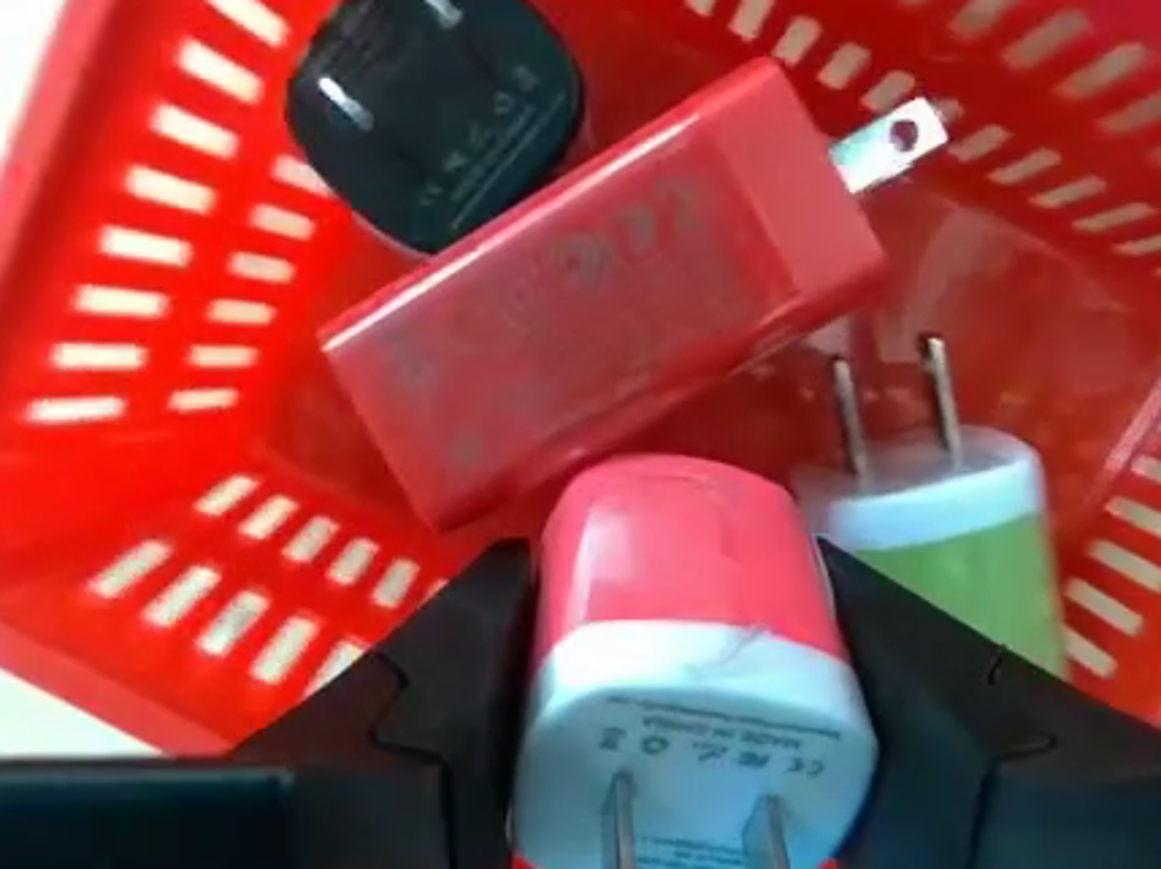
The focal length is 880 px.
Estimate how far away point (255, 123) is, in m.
0.105
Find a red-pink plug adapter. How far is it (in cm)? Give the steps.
Pixel: (696, 743)
Endpoints: (533, 676), (864, 711)
Span in pixels = sqrt((864 - 533)**2 + (711 - 676)**2) = 333 px
True span ~ 2.8 cm
Depth = focal length * true span / span in pixels = 880 * 2.8 / 333 = 7.4 cm
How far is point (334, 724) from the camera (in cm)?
6.4
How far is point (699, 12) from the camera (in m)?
0.119
